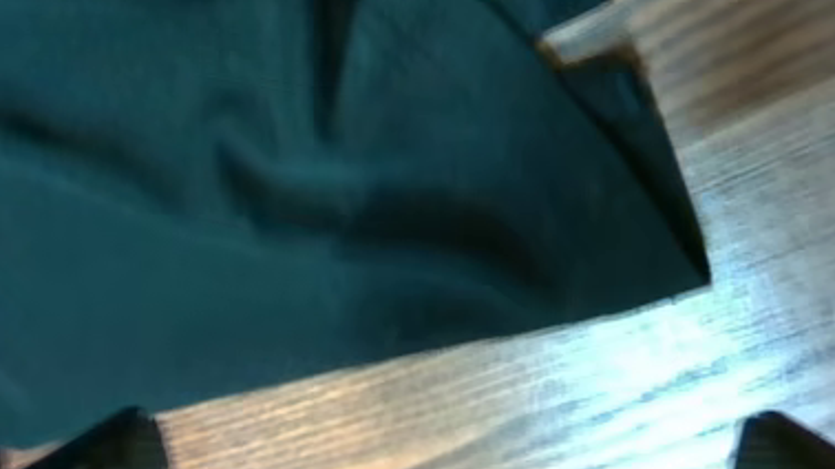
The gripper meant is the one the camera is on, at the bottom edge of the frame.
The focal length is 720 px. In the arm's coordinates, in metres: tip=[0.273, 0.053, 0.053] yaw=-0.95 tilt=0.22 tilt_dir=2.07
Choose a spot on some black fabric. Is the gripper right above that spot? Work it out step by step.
Black fabric: pixel (182, 158)
Spot straight below the gripper: (514, 242)
Gap right in the image ~ -0.076 m
Gap up in the image ~ 0.012 m
Image right, in the arm's axes = (cos(yaw), sin(yaw)) = (cos(-0.95), sin(-0.95)) = (0.582, -0.813)
Image up, in the arm's axes = (-sin(yaw), cos(yaw)) = (0.813, 0.582)
Move = gap right * image right + gap up * image up = -0.076 * (0.582, -0.813) + 0.012 * (0.813, 0.582) = (-0.034, 0.069) m
Target = tip + move = (0.273, 0.053) + (-0.034, 0.069) = (0.239, 0.122) m
Length of the move = sqrt((-0.034)**2 + 0.069**2) = 0.077 m
Lined up (within 0.02 m)? 0.077 >= 0.02, so no
